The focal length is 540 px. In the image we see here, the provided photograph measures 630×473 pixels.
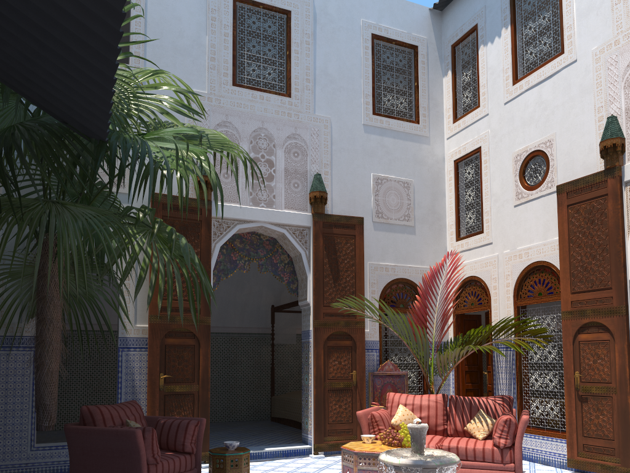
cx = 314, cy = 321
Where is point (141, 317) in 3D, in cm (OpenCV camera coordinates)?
(-160, -4, 497)

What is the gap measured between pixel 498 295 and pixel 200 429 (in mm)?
3376

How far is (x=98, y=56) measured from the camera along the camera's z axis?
2.13m

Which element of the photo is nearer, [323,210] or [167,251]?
[167,251]

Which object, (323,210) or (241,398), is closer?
(323,210)

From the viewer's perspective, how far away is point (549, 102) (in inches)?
200

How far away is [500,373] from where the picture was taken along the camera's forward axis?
18.3 ft

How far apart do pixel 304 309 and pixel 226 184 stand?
60.1 inches

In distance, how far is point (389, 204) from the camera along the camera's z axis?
6.14 meters

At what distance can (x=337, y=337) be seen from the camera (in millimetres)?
5665

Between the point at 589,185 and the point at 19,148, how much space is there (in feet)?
13.9

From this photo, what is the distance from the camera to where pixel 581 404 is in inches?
180

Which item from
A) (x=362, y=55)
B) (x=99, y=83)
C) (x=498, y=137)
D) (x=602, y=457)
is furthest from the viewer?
(x=362, y=55)

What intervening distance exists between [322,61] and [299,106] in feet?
2.06

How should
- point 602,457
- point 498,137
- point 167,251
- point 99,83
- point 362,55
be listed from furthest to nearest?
point 362,55
point 498,137
point 602,457
point 167,251
point 99,83

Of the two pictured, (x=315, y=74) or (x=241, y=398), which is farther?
(x=241, y=398)

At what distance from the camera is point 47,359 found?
3.52 m

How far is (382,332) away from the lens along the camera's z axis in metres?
8.97

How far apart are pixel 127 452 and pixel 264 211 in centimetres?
294

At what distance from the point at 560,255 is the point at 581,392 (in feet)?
3.95

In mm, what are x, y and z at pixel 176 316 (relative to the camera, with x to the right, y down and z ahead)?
(-1279, -45, 4991)

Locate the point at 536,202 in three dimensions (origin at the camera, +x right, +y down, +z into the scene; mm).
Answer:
(2135, -1148, 5188)

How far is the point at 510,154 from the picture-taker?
18.1 ft
